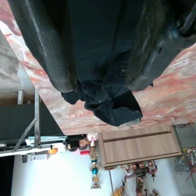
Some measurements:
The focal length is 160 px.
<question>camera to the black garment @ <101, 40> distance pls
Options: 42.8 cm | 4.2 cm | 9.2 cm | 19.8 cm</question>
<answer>19.8 cm</answer>
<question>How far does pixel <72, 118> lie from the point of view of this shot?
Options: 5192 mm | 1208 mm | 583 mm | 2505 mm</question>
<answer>583 mm</answer>
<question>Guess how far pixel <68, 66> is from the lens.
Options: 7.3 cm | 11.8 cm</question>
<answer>7.3 cm</answer>
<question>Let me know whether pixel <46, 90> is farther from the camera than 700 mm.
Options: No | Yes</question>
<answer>No</answer>
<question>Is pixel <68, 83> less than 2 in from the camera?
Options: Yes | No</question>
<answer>No</answer>
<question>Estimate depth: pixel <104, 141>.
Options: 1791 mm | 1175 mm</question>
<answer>1175 mm</answer>
